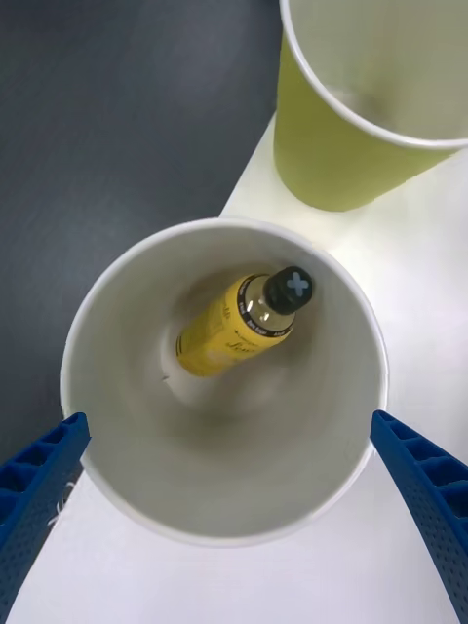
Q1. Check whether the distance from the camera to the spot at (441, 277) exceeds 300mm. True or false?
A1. true

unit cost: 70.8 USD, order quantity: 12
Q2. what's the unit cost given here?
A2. The unit cost is 70.8 USD.

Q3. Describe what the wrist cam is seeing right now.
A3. The camera looks down into a round white-walled container between two blue gripper fingers. A small yellow bottle with a dark top is leaning inside it. A second, yellow-green container stands at the upper right, on a surface that is part white and part dark.

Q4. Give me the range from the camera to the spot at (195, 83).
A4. 1285mm.

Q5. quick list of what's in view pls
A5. Two round open containers, a small bottle, two blue gripper fingers, and a white and dark surface.

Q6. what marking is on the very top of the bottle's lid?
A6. A light cross or X shape

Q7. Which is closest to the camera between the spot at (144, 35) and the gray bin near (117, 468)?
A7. I'd say the gray bin near (117, 468).

